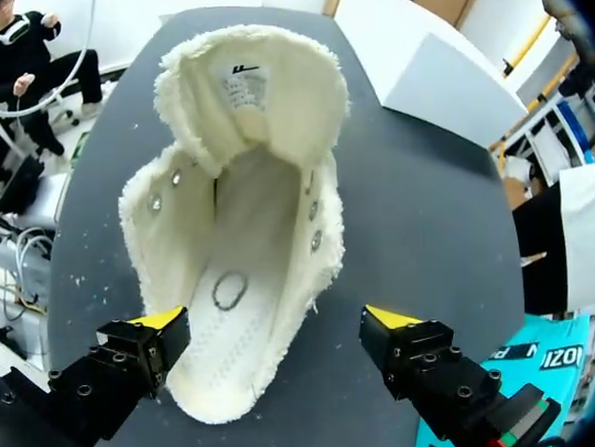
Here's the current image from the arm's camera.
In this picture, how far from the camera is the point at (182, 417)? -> About 0.121 m.
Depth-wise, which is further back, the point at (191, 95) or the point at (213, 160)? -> The point at (213, 160).
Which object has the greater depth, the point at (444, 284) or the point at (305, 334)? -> The point at (444, 284).
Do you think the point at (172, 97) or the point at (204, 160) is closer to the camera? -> The point at (172, 97).
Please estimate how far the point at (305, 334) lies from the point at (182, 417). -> About 0.128 m.
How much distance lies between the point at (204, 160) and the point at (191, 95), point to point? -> About 0.035 m.
